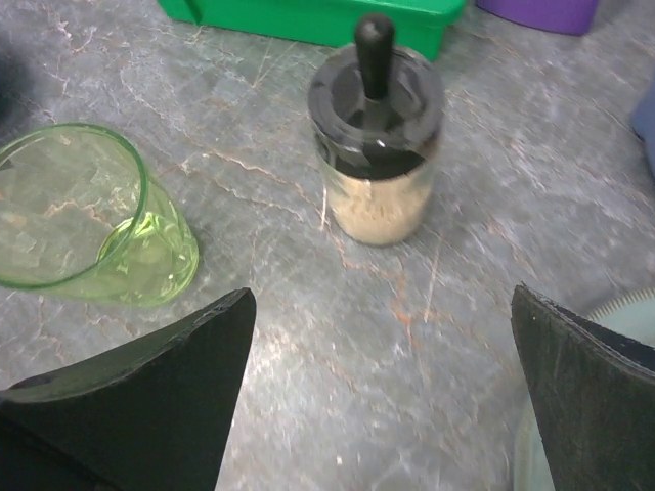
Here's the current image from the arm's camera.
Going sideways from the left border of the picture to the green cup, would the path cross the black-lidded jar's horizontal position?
no
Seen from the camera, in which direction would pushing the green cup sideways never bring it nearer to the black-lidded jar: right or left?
left
